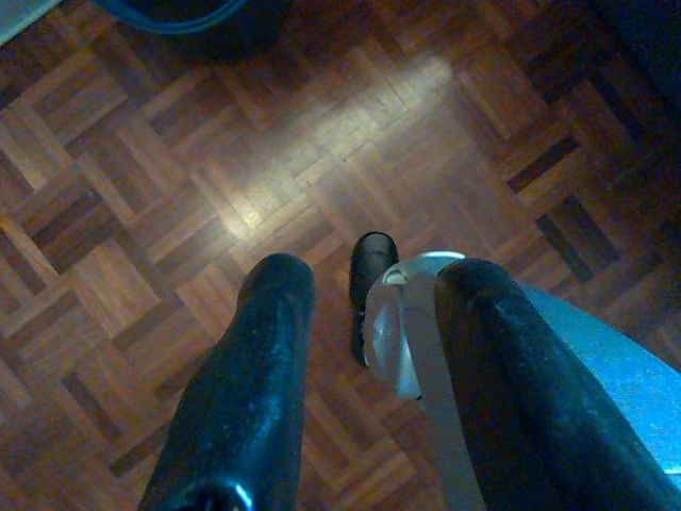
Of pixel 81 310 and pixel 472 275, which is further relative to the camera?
pixel 81 310

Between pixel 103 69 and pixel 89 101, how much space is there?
0.05 m

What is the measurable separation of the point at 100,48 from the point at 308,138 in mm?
342

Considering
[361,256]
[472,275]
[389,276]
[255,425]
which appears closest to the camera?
[255,425]

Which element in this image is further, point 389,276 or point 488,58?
point 488,58

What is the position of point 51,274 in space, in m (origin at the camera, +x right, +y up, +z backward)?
(-0.446, -0.030, -0.659)

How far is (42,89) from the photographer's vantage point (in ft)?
2.15

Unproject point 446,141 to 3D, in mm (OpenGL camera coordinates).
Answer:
(154, 170, -649)

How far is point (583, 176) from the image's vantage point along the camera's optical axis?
2.132 ft

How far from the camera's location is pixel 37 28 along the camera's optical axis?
2.130 ft

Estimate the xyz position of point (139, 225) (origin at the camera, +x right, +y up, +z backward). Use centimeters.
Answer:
(-31.0, 4.4, -65.7)

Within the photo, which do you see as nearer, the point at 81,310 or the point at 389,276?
the point at 389,276

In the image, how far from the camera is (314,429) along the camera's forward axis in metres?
0.66

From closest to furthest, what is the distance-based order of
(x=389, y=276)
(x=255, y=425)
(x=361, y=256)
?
(x=255, y=425), (x=389, y=276), (x=361, y=256)

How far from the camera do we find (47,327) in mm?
659

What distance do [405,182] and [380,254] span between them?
119mm

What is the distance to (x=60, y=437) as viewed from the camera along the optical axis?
0.66m

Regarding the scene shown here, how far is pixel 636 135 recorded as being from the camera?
2.122ft

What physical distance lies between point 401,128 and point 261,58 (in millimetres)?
235

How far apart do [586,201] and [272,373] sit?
2.317 feet

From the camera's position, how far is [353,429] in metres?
0.66

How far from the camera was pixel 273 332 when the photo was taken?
0.222 feet

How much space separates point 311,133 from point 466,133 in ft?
0.76
